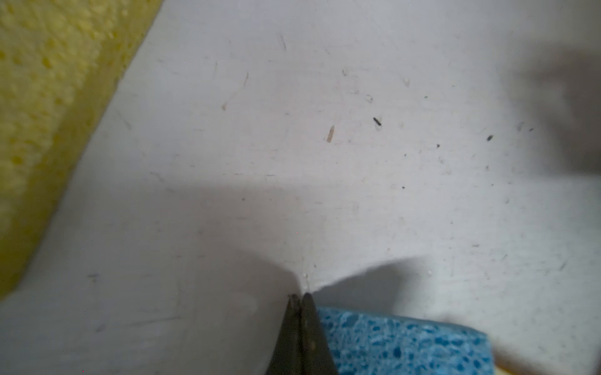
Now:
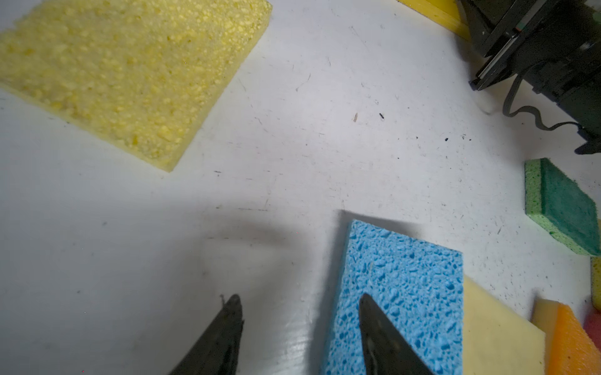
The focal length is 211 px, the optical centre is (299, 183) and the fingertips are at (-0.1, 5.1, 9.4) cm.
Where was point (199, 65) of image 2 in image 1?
[4, 119]
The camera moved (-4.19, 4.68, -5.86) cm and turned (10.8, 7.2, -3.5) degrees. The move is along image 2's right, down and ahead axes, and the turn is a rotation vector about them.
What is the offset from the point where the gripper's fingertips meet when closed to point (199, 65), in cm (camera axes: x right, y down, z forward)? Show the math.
Same point in image 1: (4, 119)
Lens distortion: small
Without the rotation = (4, 119) rotated by (-10.8, -7.2, 3.5) degrees = (-66, 130)
Disparity in x = -66 - 199 = -265 px
Pixels from centre = -66 - 299 = -365 px
Depth = (focal length * move right - pixels from centre * move ahead) / disparity = (211 * (-4.19) - (-365) * (-5.86)) / (-265) = (-884.09 - 2138.9) / (-265) = -3022.99 / (-265) = 11.4 cm
Right of the camera ~ -5.4 cm
Down from the camera ~ -5.9 cm
Offset = (right, down, depth) - fingertips = (-5.4, -5.9, 11.4) - (-0.1, 5.1, 9.4) = (-5.3, -11.0, 2.0) cm
Between the fingers? no
